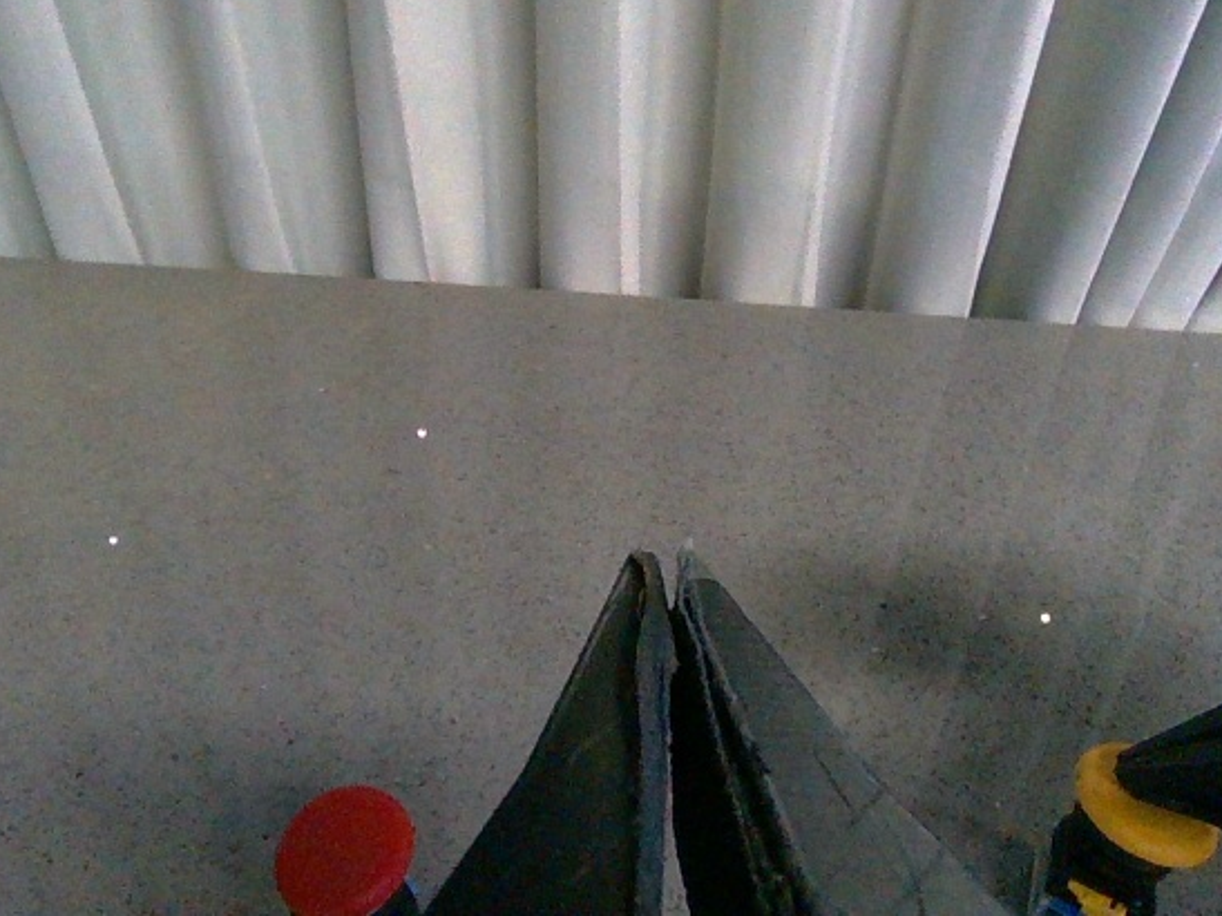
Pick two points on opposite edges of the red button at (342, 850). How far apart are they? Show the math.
Actual span: about 3.8 cm
Opposite edges: (278, 850), (414, 850)
Span in the image = 414 - 278 = 136 px
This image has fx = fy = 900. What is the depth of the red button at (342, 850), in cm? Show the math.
Depth = focal length * actual span / span in the image = 900 * 3.8 / 136 = 25.1 cm
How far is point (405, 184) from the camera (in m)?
0.672
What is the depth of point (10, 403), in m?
0.583
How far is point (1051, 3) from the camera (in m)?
0.553
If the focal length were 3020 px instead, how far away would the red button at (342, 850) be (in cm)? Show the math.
Depth = focal length * actual span / span in the image = 3020 * 3.8 / 136 = 84.4 cm
